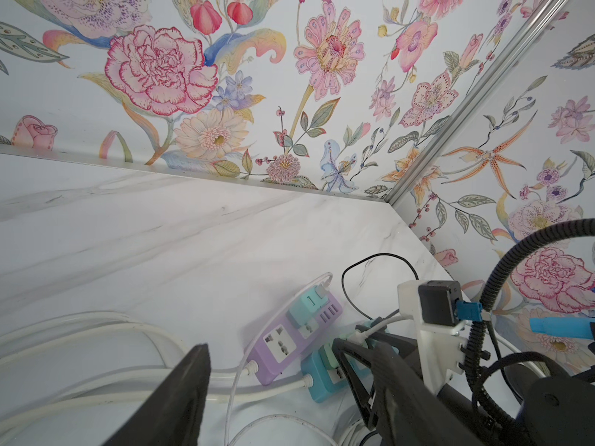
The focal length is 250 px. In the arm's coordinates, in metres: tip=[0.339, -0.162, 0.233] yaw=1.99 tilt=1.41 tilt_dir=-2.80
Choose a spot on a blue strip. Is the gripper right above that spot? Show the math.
Blue strip: at (319, 386)
Where the gripper would land: below the image
Error right in the image ≈ 0.128 m
Error up in the image ≈ 0.076 m
Image right, in the arm's axes = (cos(yaw), sin(yaw)) = (cos(1.99), sin(1.99)) = (-0.407, 0.913)
Image up, in the arm's axes = (-sin(yaw), cos(yaw)) = (-0.913, -0.407)
Move = error right · image right + error up · image up = 0.128 · (-0.407, 0.913) + 0.076 · (-0.913, -0.407) = (-0.121, 0.086) m
Target = tip + move = (0.339, -0.162) + (-0.121, 0.086) = (0.218, -0.076) m
Distance to move = √((-0.121)² + 0.086²) = 0.148 m
Lined up (within 0.02 m)? 0.148 ≥ 0.02, so no
